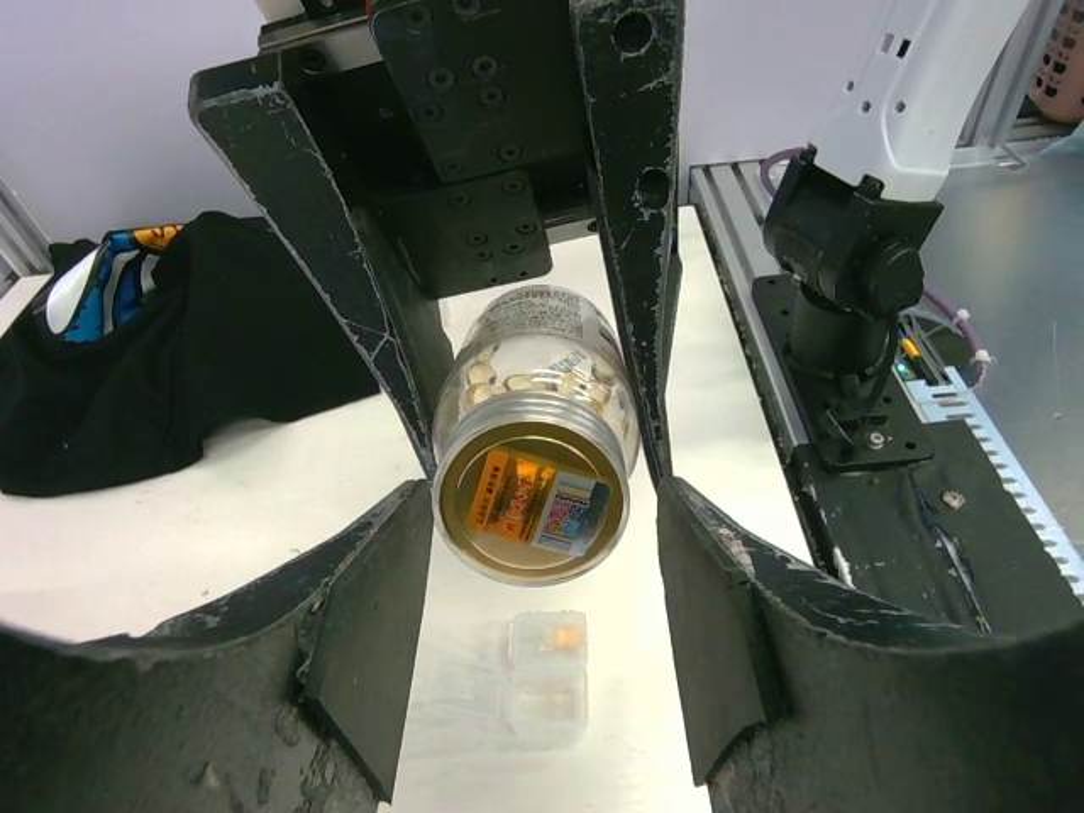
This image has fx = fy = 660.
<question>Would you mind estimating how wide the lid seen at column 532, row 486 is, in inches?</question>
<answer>1.5</answer>
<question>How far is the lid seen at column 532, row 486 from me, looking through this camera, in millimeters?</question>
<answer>129</answer>
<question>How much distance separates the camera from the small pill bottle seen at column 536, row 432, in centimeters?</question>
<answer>12.5</answer>
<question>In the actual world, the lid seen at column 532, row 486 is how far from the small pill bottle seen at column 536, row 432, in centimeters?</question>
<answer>1.1</answer>
